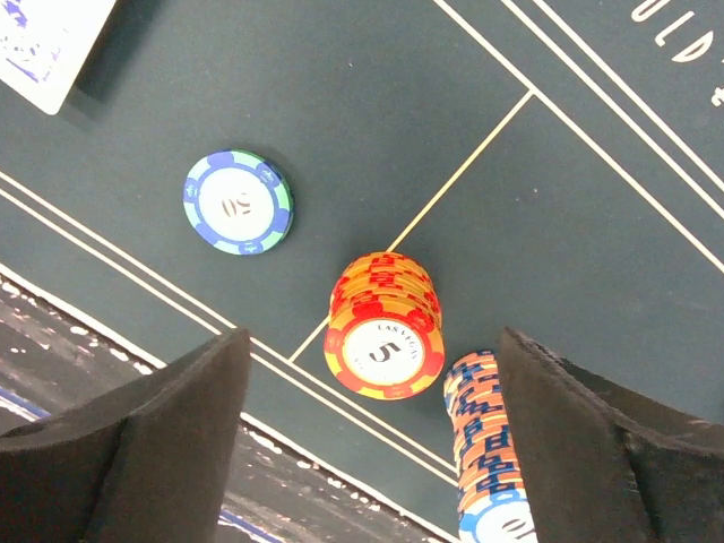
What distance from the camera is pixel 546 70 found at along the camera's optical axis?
16.0 cm

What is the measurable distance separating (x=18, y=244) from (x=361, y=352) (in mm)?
157

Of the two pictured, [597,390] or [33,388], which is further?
[33,388]

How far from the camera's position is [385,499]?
0.261m

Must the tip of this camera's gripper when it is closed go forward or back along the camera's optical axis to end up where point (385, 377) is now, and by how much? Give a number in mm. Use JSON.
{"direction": "forward", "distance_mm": 20}

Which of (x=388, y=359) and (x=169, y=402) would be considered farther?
(x=388, y=359)

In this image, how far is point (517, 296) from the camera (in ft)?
0.651

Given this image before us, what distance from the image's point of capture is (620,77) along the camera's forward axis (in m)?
0.159

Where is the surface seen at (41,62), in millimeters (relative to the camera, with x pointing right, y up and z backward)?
(-102, 66, -159)

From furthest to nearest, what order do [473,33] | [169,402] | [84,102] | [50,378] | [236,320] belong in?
[50,378], [236,320], [84,102], [473,33], [169,402]

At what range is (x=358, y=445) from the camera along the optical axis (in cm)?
24.4

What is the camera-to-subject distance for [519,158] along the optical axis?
0.174 meters

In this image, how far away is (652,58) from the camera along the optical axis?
0.155 m

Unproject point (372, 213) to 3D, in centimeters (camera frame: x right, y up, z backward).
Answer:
(0.4, 2.2, -18.9)

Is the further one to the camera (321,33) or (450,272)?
(450,272)

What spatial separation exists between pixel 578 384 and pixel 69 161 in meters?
0.194

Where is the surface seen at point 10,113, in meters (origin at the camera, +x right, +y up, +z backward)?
(-0.130, 0.059, -0.185)

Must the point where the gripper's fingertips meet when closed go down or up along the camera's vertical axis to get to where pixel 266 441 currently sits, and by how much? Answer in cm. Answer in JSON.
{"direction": "down", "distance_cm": 5.8}

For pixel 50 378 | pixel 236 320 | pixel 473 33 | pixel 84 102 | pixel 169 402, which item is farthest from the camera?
pixel 50 378

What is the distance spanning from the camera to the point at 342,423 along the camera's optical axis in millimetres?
239

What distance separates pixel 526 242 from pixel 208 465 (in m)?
0.136

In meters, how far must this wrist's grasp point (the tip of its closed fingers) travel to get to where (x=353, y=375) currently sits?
0.023

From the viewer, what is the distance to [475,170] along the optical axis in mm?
177

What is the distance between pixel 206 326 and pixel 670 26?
207 mm

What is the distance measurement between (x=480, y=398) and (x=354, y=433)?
7.6cm

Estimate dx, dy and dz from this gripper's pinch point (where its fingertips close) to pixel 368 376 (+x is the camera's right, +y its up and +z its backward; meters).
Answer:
(0.000, -0.008, -0.020)
